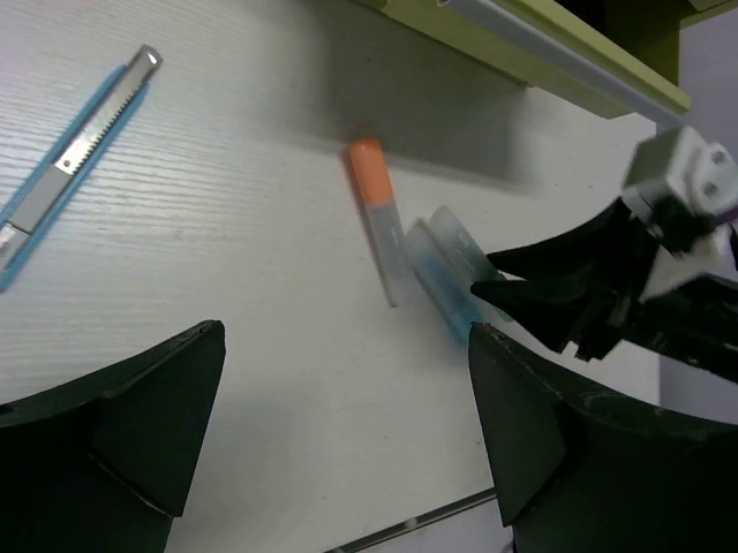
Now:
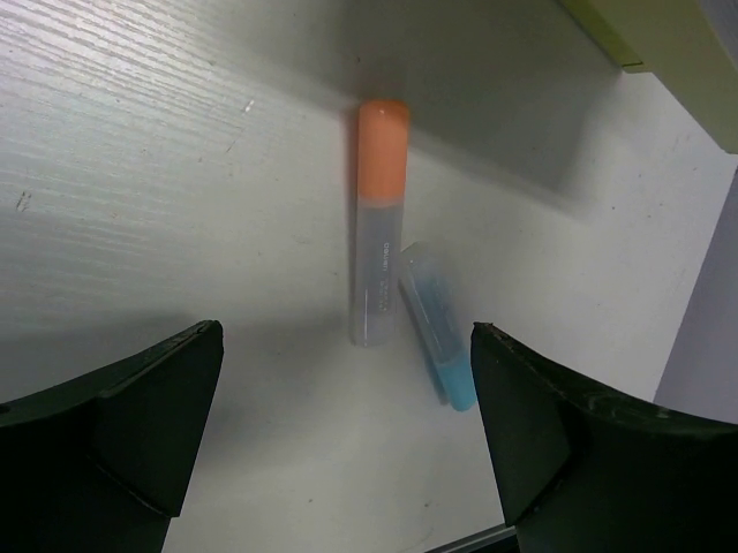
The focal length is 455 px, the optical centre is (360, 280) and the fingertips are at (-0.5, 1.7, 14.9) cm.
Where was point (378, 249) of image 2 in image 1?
[388, 234]
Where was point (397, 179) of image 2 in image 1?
[385, 188]
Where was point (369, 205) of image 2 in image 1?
[373, 208]
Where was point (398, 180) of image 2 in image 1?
[386, 188]
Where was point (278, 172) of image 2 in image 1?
[311, 196]
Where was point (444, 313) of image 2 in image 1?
[444, 276]
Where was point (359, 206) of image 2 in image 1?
[367, 210]
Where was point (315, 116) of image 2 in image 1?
[325, 158]
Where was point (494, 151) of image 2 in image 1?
[448, 159]
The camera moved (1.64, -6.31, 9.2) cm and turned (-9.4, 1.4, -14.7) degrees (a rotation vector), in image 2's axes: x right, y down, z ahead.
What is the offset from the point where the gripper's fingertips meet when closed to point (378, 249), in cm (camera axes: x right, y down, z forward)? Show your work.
Match in image 1: (388, 234)
Lens distortion: small
With the camera's turn undone = (388, 234) rotated by (9.4, -1.4, 14.7) degrees = (398, 165)
Disparity in y = 165 - 249 = -84 px
Pixels from centre = 165 - 280 = -115 px
Depth = (focal length × move down - pixels from centre × move ahead) / disparity = (455 × (-6.31) - (-115) × 9.2) / (-84) = (-2871.05 - (-1058)) / (-84) = -1813.05 / (-84) = 21.6 cm
Right of the camera = (x - centre x) × depth / focal length = (378 - 360) × 21.6 / 455 = 0.9 cm
Down from the camera = (y - centre y) × depth / focal length = (249 - 280) × 21.6 / 455 = -1.5 cm
From the fingertips = (right, down, depth) - fingertips = (0.9, -1.5, 21.6) - (-0.5, 1.7, 14.9) = (1.4, -3.2, 6.7) cm
Would closing now pinch that exact spot? no
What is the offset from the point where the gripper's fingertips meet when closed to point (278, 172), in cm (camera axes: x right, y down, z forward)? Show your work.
Match in image 1: (311, 196)
Lens distortion: small
With the camera's turn undone = (311, 196) rotated by (9.4, -1.4, 14.7) degrees = (331, 104)
Disparity in y = 104 - 172 = -68 px
Pixels from centre = 104 - 280 = -176 px
Depth = (focal length × move down - pixels from centre × move ahead) / disparity = (455 × (-6.31) - (-176) × 9.2) / (-68) = (-2871.05 - (-1619.2)) / (-68) = -1251.85 / (-68) = 18.4 cm
Right of the camera = (x - centre x) × depth / focal length = (278 - 360) × 18.4 / 455 = -3.3 cm
Down from the camera = (y - centre y) × depth / focal length = (172 - 280) × 18.4 / 455 = -4.4 cm
From the fingertips = (right, down, depth) - fingertips = (-3.3, -4.4, 18.4) - (-0.5, 1.7, 14.9) = (-2.8, -6.1, 3.5) cm
Would closing now pinch that exact spot? no
